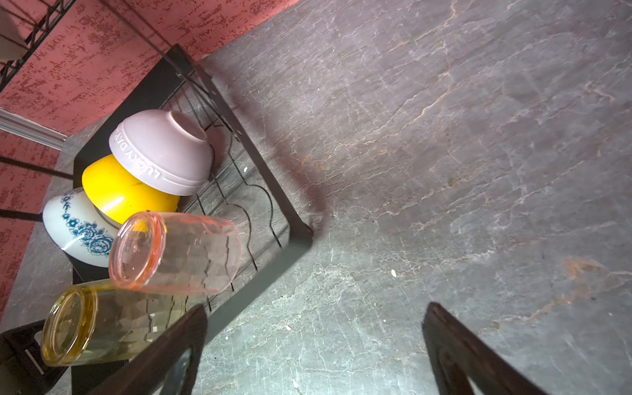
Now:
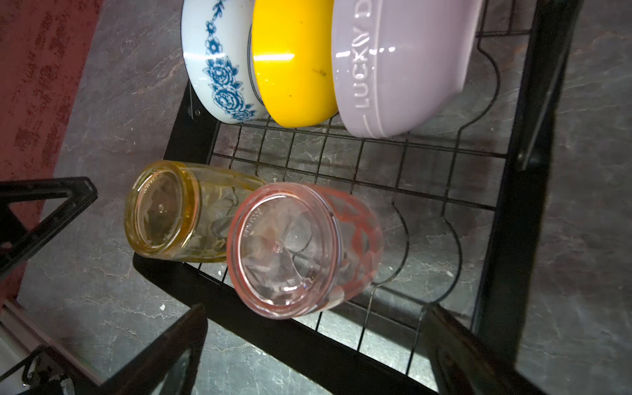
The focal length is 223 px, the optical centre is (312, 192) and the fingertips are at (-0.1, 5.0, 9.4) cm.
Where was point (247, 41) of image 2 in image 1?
[94, 208]
